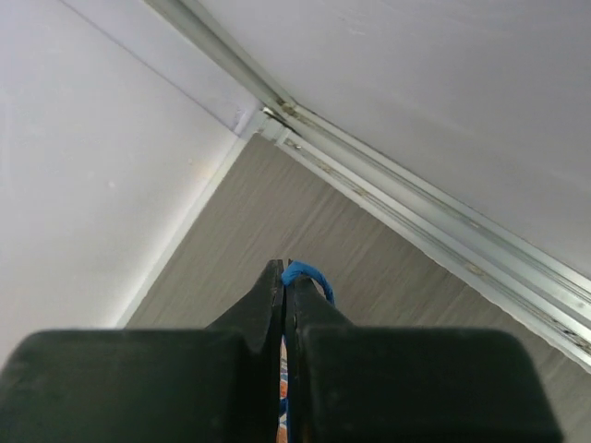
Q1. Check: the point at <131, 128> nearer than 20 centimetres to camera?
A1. no

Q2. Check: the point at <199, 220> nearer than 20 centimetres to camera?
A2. no

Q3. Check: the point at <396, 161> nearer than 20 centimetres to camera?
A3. no

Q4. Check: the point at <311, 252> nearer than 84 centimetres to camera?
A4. yes

